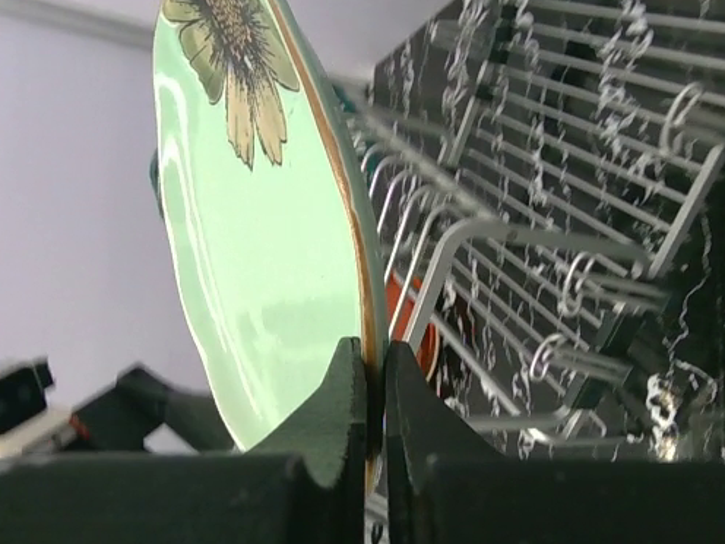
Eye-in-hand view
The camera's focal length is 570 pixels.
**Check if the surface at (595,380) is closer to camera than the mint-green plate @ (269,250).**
No.

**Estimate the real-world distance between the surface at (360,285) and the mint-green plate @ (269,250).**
81 millimetres.

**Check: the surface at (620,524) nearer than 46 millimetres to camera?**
Yes.

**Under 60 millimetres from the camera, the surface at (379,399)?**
No.

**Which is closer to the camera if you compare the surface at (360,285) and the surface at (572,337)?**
The surface at (360,285).

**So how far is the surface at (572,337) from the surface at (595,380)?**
121 millimetres.

